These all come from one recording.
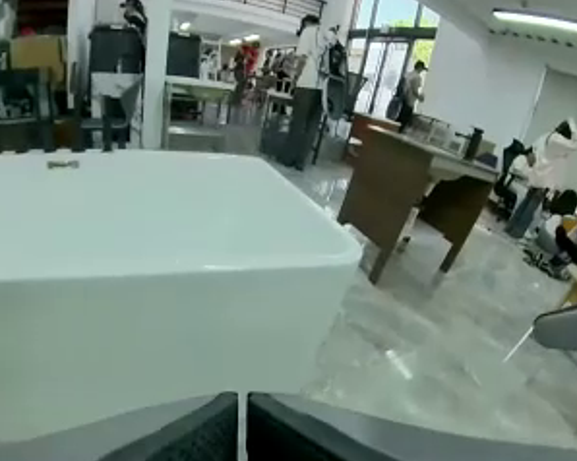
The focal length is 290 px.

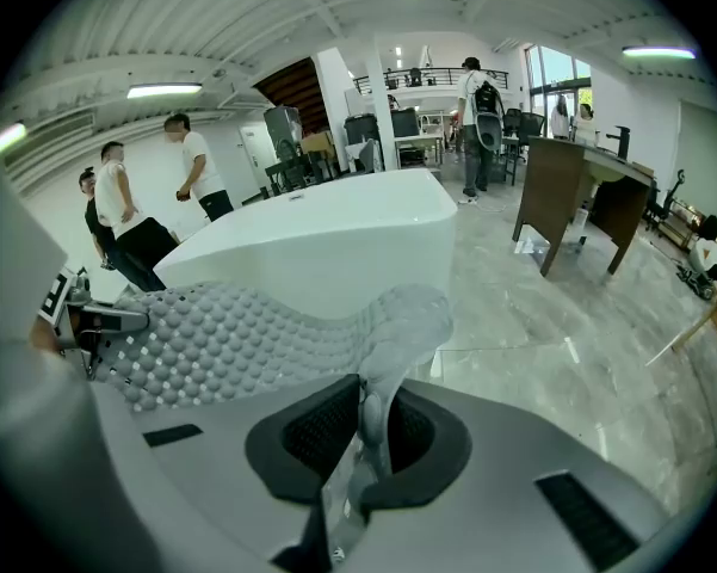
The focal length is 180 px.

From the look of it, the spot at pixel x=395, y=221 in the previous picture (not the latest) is 1.5 m from the camera.
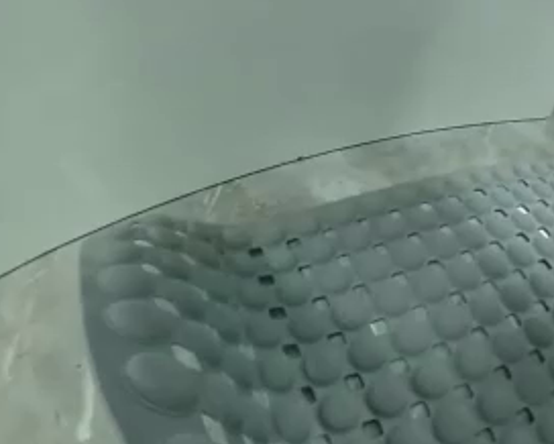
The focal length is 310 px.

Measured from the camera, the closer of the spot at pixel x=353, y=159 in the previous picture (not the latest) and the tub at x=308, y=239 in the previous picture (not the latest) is the tub at x=308, y=239 in the previous picture (not the latest).
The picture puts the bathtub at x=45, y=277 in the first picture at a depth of 0.3 m.
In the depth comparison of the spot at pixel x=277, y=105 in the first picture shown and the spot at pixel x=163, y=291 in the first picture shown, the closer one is the spot at pixel x=163, y=291 in the first picture shown.
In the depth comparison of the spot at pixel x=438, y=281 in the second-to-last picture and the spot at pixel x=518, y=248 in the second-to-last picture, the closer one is the spot at pixel x=438, y=281 in the second-to-last picture.
